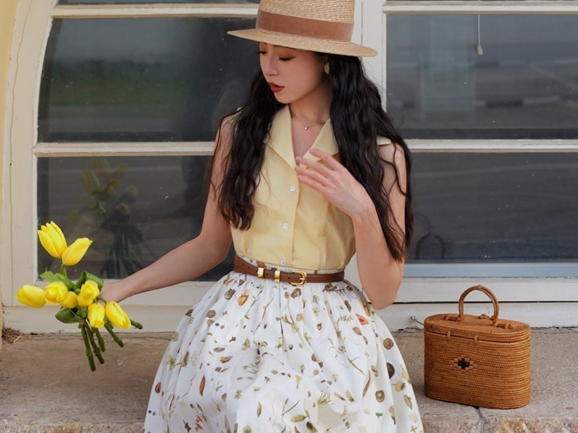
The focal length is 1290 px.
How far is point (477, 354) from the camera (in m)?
3.06
